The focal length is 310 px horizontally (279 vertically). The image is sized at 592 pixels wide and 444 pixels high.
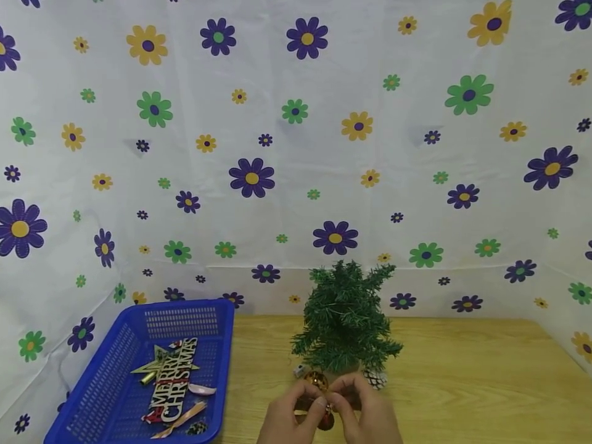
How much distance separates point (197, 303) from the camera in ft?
2.459

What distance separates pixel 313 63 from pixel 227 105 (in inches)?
6.94

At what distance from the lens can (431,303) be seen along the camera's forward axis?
796mm

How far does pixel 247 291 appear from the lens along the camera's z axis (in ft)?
2.687

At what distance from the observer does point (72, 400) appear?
518 millimetres

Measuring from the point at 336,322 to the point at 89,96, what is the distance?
67.4cm

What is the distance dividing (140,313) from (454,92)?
840mm

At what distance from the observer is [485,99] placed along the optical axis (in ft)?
1.888

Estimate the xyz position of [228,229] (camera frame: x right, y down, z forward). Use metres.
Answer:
(-0.158, 0.020, 0.721)

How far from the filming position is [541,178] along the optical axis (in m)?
0.637

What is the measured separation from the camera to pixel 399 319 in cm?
82.3

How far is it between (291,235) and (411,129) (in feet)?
1.111

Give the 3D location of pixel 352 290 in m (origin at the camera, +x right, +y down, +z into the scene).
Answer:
(0.096, 0.130, 0.543)

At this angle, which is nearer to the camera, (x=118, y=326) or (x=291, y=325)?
(x=118, y=326)

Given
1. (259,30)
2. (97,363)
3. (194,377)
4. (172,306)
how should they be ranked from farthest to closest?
(172,306), (194,377), (97,363), (259,30)

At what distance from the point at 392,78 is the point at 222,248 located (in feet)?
1.723

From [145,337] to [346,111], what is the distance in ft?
2.406

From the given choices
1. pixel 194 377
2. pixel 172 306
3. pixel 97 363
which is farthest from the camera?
pixel 172 306

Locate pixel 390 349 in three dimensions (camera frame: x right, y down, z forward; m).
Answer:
(0.164, 0.248, 0.564)

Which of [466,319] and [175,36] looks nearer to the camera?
[175,36]

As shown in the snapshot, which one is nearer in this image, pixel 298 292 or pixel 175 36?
pixel 175 36

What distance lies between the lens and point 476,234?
70.6 centimetres

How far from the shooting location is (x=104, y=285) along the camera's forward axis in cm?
65.6
